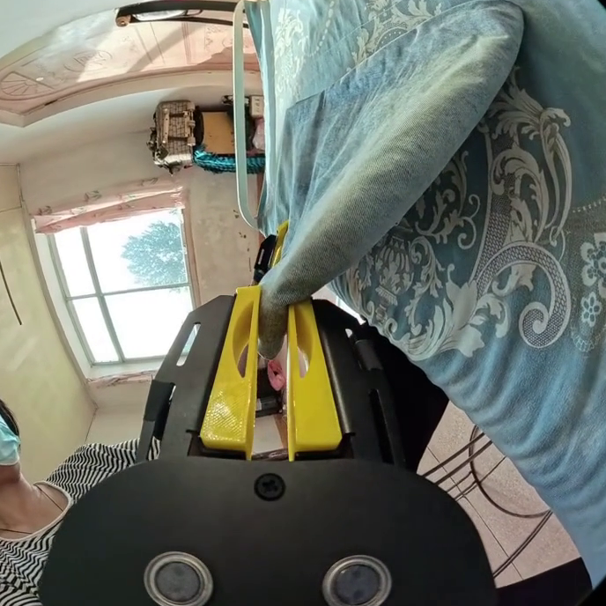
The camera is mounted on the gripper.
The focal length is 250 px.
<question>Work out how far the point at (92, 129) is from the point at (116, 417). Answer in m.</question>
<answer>About 4.66 m, straight-line.</answer>
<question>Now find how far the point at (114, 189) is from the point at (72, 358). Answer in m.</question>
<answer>Roughly 3.09 m.</answer>
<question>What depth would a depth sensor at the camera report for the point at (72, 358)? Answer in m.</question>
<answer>3.10 m.</answer>
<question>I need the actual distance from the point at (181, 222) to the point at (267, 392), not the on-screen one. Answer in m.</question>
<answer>It comes to 3.21 m.</answer>
